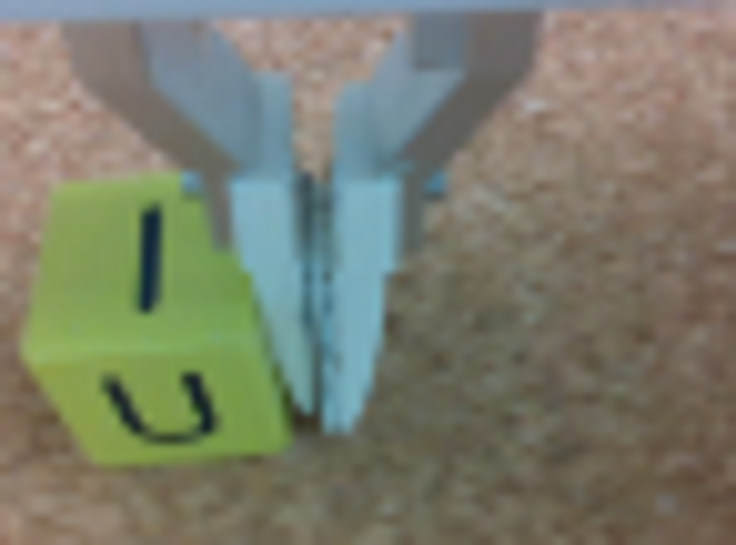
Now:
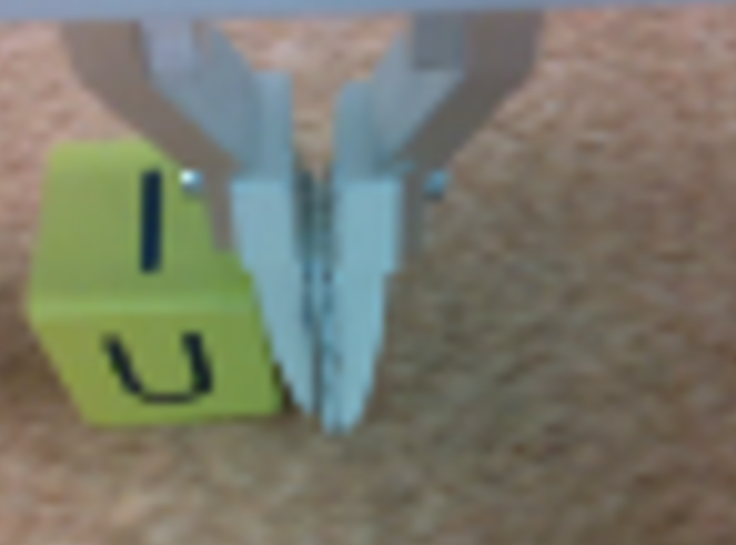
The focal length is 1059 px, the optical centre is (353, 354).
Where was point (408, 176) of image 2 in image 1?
moved
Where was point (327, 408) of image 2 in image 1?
moved
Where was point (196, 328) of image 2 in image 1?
moved
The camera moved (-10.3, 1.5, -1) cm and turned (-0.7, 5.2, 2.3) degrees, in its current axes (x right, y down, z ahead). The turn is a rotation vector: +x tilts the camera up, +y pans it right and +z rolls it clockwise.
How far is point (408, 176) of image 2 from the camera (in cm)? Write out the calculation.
Match in image 1: it moved, so can't triangulate
Estimated depth ≈ 14.7 cm
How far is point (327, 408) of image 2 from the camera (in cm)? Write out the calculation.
Match in image 1: it moved, so can't triangulate
Estimated depth ≈ 18.8 cm
